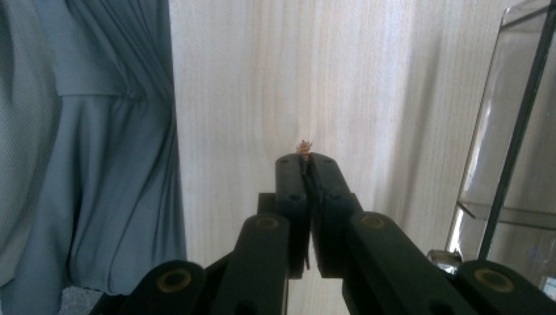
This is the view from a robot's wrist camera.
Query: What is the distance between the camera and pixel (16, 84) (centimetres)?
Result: 17.0
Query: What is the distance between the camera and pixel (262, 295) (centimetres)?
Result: 5.0
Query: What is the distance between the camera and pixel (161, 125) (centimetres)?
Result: 22.8
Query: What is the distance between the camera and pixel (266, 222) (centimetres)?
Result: 7.2
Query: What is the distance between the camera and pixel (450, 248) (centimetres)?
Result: 16.3
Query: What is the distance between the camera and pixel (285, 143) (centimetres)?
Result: 15.8
